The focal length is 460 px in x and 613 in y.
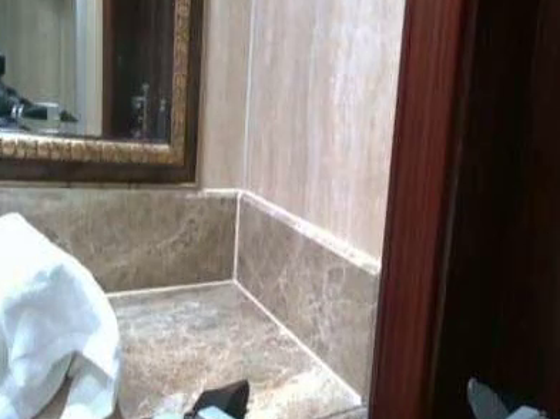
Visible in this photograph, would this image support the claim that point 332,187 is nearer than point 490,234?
No

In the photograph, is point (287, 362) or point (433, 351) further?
point (287, 362)

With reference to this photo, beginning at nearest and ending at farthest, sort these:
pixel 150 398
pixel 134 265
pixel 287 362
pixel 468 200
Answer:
pixel 468 200 < pixel 150 398 < pixel 287 362 < pixel 134 265

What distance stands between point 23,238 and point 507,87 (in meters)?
0.484

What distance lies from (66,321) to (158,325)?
19.9cm

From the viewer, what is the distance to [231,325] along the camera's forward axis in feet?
2.160

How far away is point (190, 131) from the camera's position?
0.734 metres

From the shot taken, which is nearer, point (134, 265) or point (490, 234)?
point (490, 234)

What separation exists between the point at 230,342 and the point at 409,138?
0.313 metres

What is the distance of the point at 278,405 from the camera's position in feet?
1.650

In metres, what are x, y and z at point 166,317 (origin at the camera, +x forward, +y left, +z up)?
(0.668, 0.157, -0.113)

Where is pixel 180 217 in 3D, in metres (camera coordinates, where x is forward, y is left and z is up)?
(0.749, 0.153, -0.010)

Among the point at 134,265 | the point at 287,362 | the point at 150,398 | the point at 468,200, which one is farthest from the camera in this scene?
the point at 134,265

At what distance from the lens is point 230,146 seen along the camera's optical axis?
78.7cm

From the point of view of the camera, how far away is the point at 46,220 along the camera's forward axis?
0.664m

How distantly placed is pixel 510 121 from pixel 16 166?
0.598 meters

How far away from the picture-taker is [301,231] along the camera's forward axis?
62.7cm

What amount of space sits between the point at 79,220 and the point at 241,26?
33.2 cm

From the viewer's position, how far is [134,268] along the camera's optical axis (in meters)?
0.726

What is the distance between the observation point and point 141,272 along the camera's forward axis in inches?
28.77

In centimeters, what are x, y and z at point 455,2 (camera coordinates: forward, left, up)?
(40.8, -15.8, 14.1)

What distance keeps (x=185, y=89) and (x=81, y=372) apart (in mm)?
367

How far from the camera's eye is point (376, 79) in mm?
521
